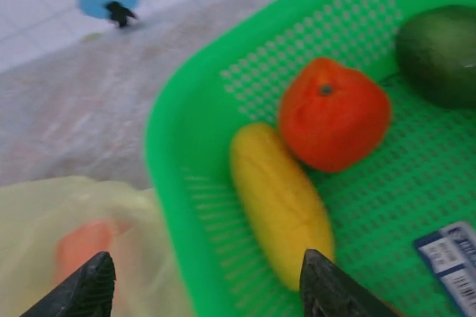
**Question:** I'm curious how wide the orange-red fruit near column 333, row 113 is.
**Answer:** 6.7 cm

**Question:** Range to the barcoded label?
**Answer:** 20.4 cm

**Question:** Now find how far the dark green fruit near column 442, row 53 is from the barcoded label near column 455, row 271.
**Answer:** 13.2 cm

